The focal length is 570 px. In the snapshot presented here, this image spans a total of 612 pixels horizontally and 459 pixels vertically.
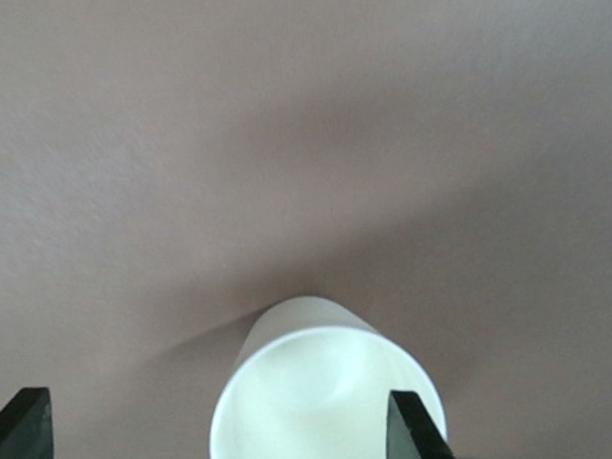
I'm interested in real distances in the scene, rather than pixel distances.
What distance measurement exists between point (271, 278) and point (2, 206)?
0.13 m

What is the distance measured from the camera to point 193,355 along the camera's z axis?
0.867 ft

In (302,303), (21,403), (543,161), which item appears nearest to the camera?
(21,403)

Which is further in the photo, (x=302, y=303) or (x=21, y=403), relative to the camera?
(x=302, y=303)

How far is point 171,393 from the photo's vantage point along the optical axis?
265mm

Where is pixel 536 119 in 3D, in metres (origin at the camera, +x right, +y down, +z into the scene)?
(0.104, -0.050, 0.266)

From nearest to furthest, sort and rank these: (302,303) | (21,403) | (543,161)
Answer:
(21,403) < (302,303) < (543,161)

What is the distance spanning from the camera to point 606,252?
0.28 m

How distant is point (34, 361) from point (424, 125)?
210mm

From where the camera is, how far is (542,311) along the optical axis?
277 millimetres

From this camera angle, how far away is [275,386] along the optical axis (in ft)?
0.87

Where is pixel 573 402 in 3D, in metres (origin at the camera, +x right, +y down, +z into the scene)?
(0.125, 0.081, 0.284)

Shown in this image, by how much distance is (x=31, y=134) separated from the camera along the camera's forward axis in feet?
0.80

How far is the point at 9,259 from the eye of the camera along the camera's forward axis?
25.1 centimetres

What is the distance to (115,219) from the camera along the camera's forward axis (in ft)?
0.83

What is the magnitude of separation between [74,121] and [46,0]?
0.05 m

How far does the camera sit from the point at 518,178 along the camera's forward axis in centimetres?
26.8

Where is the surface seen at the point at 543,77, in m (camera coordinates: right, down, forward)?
(0.107, -0.069, 0.264)

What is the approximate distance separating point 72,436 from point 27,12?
0.644ft

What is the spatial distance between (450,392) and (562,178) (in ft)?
0.36

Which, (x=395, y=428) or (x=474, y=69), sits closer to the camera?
(x=395, y=428)

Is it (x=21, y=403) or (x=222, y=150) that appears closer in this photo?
(x=21, y=403)

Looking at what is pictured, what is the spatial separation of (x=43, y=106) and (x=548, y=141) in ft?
0.75
